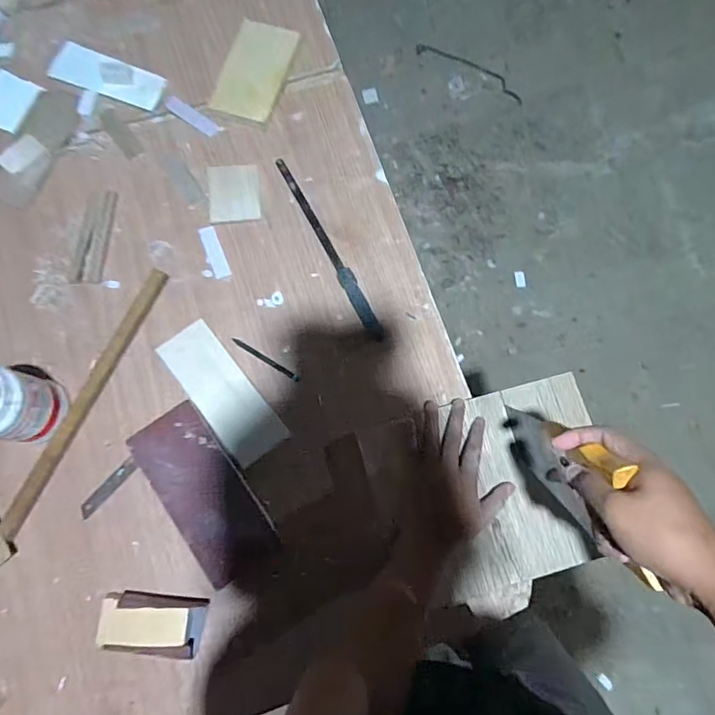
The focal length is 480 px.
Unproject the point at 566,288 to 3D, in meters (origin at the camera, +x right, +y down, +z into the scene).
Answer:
(0.623, -0.207, 1.427)

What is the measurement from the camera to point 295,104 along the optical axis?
2.315ft

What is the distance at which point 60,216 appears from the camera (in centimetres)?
65.2

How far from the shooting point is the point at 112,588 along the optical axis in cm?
55.6

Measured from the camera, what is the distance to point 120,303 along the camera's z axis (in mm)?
628

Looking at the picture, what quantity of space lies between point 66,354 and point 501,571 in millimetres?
599

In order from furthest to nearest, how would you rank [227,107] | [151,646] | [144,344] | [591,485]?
[227,107]
[144,344]
[151,646]
[591,485]

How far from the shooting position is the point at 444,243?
4.748 ft

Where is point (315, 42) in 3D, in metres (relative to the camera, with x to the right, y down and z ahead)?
(-0.064, -0.484, 0.735)

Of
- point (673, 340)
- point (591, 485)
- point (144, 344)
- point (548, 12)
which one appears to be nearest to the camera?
point (591, 485)

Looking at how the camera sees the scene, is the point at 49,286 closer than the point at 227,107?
Yes

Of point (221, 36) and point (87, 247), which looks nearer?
point (87, 247)

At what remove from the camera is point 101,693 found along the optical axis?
1.741 feet

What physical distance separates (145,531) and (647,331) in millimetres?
1416

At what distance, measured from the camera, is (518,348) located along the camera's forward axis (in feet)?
4.54

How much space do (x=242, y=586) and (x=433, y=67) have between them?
5.442 feet

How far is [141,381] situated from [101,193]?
0.27m

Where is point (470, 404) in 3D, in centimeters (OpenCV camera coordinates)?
(14.4, 5.9, 60.8)

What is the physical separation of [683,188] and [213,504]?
1696 millimetres

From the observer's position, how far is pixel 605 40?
1.64 meters

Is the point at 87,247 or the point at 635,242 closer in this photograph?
the point at 87,247

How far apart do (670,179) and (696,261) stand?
27.8 centimetres

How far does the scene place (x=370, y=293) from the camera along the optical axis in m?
0.65
